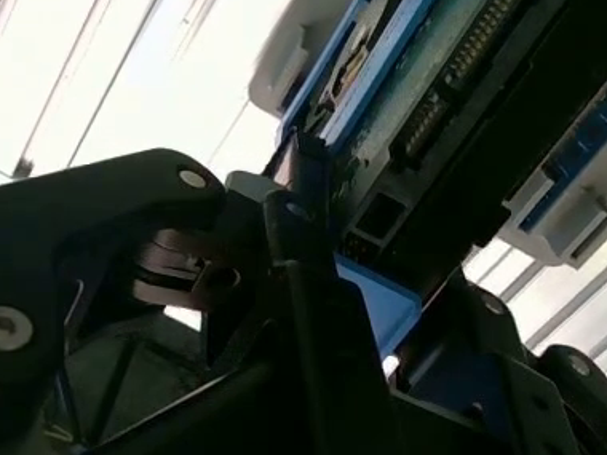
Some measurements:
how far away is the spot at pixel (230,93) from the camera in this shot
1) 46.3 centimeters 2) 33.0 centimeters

2

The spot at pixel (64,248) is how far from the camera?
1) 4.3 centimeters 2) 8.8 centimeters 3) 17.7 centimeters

2

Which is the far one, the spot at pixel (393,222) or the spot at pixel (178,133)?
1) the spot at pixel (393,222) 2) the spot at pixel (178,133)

2

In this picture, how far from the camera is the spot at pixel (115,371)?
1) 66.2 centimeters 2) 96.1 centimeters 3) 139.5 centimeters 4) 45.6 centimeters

3

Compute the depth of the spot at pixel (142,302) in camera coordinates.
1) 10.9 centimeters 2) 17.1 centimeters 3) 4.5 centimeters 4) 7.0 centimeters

1

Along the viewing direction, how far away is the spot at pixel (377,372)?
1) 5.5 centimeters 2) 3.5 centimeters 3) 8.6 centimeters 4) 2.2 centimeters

3

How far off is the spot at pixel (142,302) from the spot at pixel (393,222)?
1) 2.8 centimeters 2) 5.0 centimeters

2

